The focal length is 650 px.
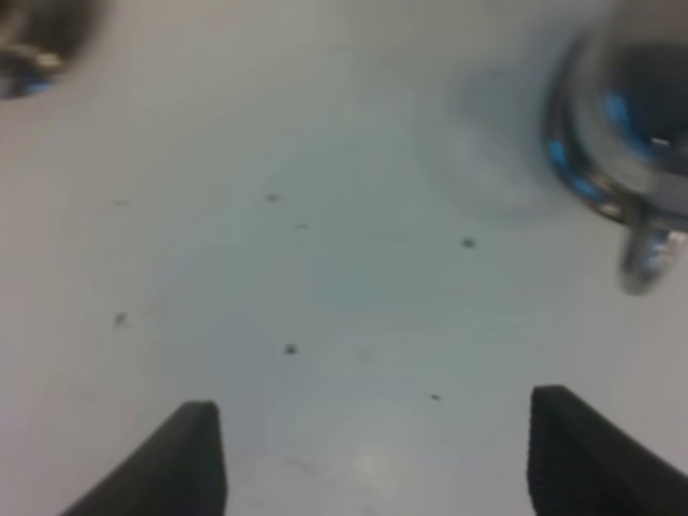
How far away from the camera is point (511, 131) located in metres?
0.285

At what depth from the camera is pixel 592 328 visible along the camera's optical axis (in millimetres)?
283

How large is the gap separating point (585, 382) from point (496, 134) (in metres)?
0.114

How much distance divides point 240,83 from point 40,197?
0.125 meters

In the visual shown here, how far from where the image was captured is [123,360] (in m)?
0.339

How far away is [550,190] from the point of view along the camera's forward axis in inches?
11.14

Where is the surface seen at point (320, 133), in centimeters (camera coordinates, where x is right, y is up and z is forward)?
(-1.2, 5.9, 31.1)

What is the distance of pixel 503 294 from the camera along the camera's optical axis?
291 mm

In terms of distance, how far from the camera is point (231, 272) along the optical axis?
1.063 feet

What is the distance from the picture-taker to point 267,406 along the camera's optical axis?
321mm

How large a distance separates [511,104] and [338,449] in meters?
0.177

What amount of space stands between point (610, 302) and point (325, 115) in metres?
0.153

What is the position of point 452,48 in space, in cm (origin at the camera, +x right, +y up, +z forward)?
(4.7, 9.3, 29.1)

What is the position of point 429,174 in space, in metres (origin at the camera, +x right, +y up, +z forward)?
(0.037, 0.038, 0.295)

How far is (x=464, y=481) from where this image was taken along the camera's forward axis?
0.299 meters

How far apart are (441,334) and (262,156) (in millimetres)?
121

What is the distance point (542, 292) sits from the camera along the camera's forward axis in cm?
28.7

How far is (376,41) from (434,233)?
93 mm
